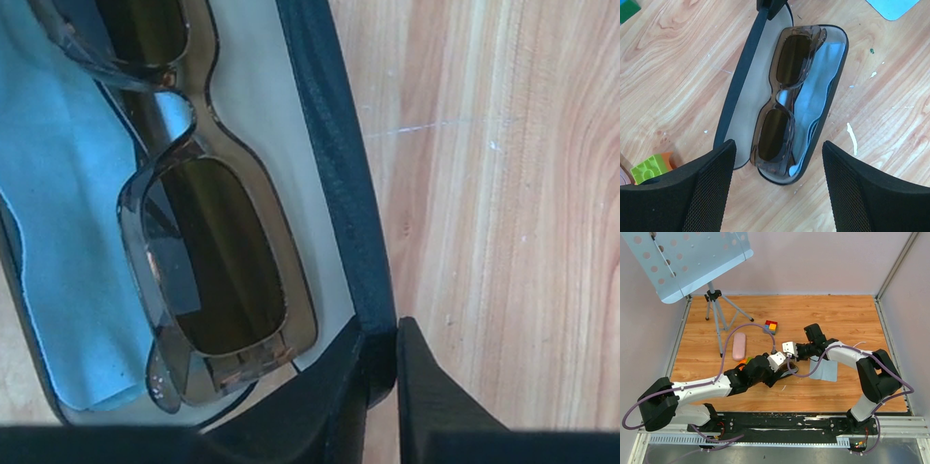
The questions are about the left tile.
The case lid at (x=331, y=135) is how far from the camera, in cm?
about 14.0cm

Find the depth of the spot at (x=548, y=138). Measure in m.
about 0.208m

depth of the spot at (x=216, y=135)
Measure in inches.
about 6.1in

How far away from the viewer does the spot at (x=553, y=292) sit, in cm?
about 20.8cm

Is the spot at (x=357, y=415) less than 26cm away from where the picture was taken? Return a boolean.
true

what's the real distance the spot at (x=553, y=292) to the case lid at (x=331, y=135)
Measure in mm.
about 118mm

